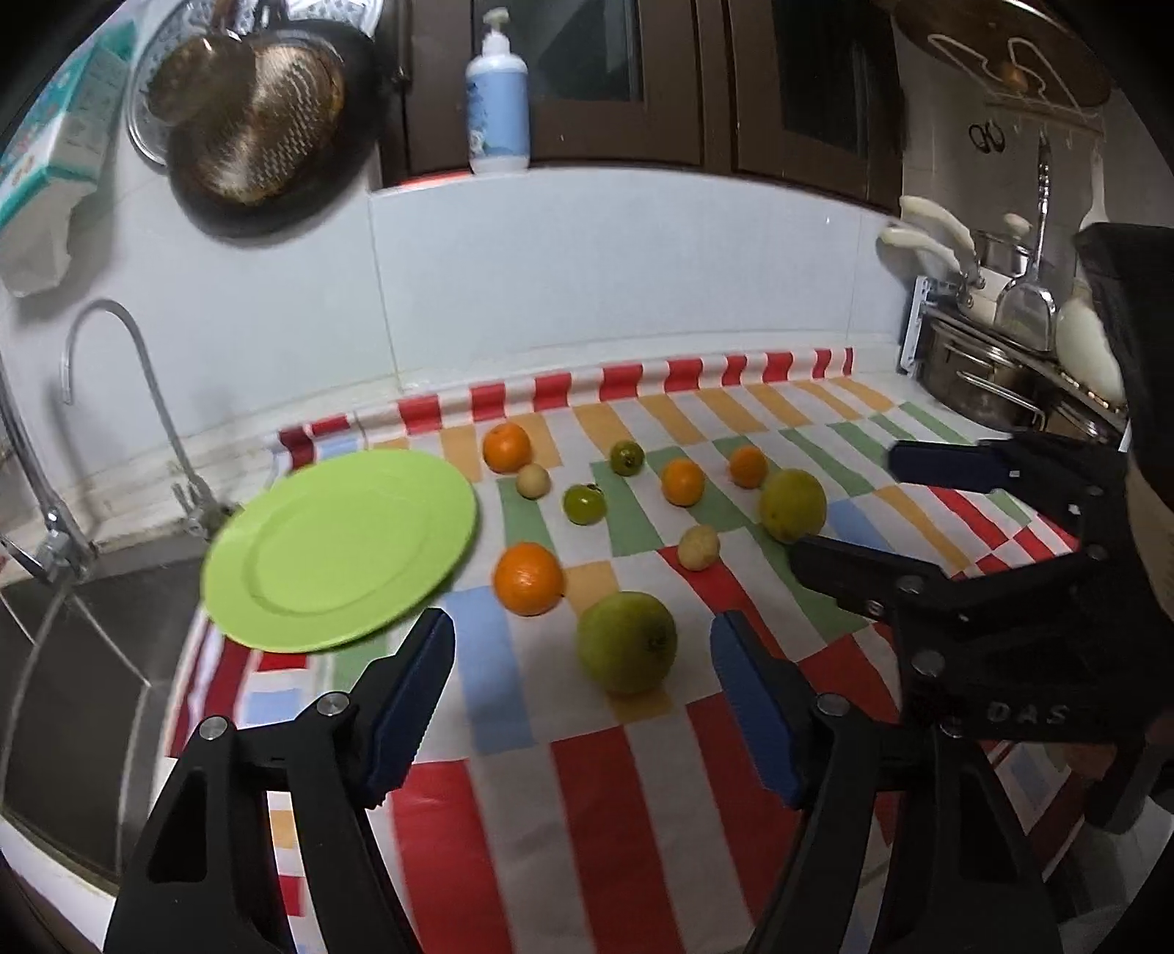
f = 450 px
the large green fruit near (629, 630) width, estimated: 5 centimeters
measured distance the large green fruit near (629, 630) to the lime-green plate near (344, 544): 22 centimeters
